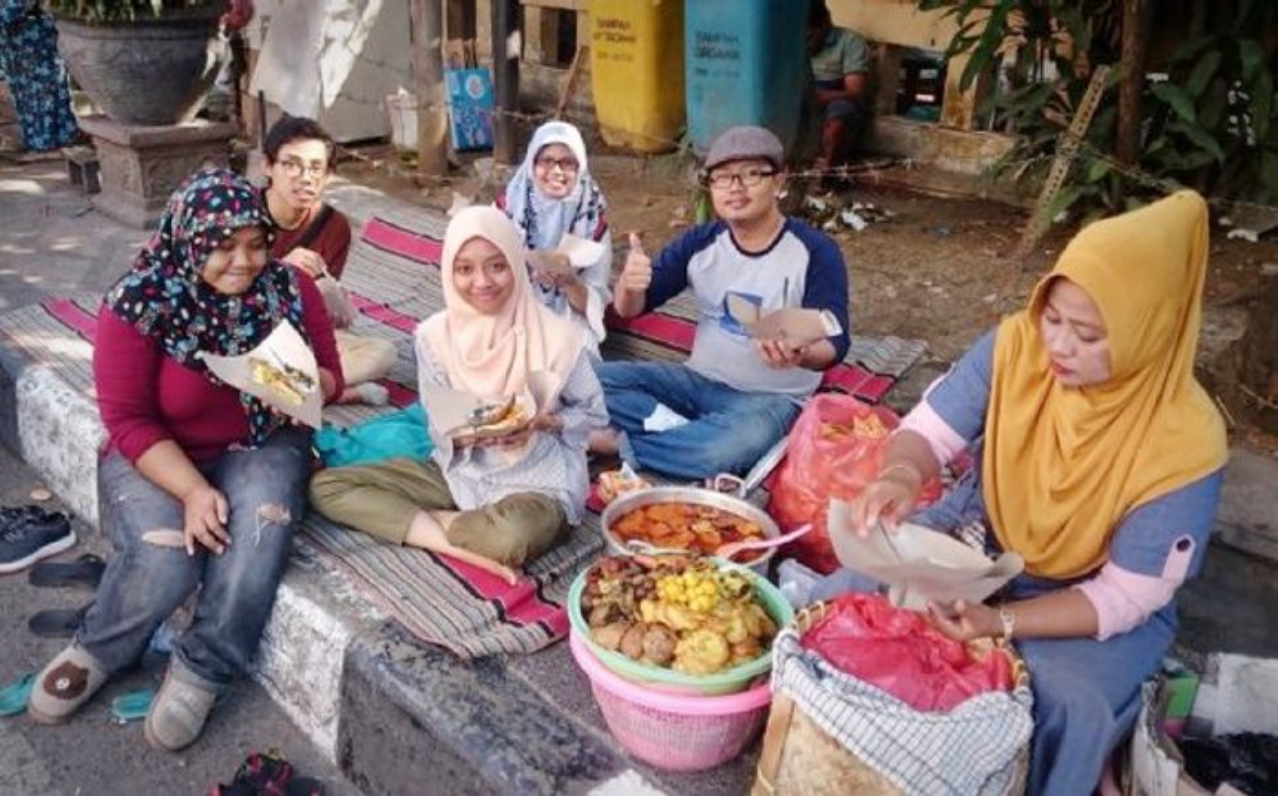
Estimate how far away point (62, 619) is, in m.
3.327
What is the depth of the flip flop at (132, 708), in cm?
302.7
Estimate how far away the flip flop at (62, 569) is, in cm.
359.8
